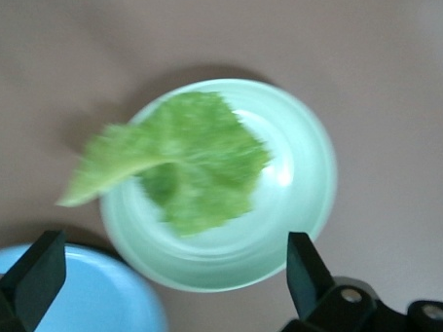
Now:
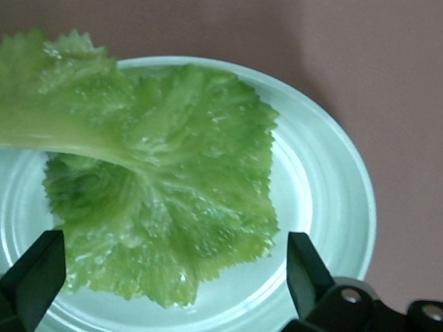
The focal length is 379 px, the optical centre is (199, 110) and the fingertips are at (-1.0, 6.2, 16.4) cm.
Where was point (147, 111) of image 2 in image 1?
[159, 134]
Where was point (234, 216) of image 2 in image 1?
[235, 151]
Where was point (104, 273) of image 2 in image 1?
[198, 217]
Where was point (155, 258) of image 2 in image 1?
[215, 195]
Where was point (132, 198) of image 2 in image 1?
[180, 174]
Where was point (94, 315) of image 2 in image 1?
[216, 246]
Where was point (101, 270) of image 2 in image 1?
[196, 217]
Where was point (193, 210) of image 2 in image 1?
[214, 161]
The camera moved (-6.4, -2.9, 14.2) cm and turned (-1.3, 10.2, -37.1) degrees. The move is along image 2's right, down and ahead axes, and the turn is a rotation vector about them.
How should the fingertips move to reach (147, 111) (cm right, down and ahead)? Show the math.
Same point in image 1: (159, 134)
Lens distortion: small
Corrected for the turn = (159, 134) rotated by (1.3, -10.2, 37.1) degrees = (89, 75)
Shift in x = 89 - 147 = -58 px
Pixels from centre = 89 - 199 = -110 px
Depth = (focal length * move right - pixels from centre * move ahead) / shift = (379 * (-6.4) - (-110) * 14.2) / (-58) = (-2425.6 - (-1562)) / (-58) = -863.6 / (-58) = 14.9 cm
Right of the camera = (x - centre x) * depth / focal length = (147 - 199) * 14.9 / 379 = -2.0 cm
Down from the camera = (y - centre y) * depth / focal length = (111 - 110) * 14.9 / 379 = 0.0 cm
Offset = (right, down, depth) - fingertips = (-2.0, 0.0, 14.9) - (-1.0, 6.2, 16.4) = (-1.0, -6.2, -1.5) cm
Would closing now pinch that exact spot? no
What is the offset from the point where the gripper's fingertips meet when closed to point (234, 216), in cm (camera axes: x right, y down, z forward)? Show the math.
Same point in image 1: (235, 151)
Lens distortion: small
Corrected for the turn = (235, 151) rotated by (1.3, -10.2, 37.1) degrees = (143, 135)
Shift in x = 143 - 234 = -91 px
Pixels from centre = 143 - 199 = -56 px
Depth = (focal length * move right - pixels from centre * move ahead) / shift = (379 * (-6.4) - (-56) * 14.2) / (-91) = (-2425.6 - (-795.2)) / (-91) = -1630.4 / (-91) = 17.9 cm
Right of the camera = (x - centre x) * depth / focal length = (234 - 199) * 17.9 / 379 = 1.7 cm
Down from the camera = (y - centre y) * depth / focal length = (216 - 110) * 17.9 / 379 = 5.0 cm
Offset = (right, down, depth) - fingertips = (1.7, 5.0, 17.9) - (-1.0, 6.2, 16.4) = (2.7, -1.2, 1.5) cm
Would closing now pinch that exact spot? no
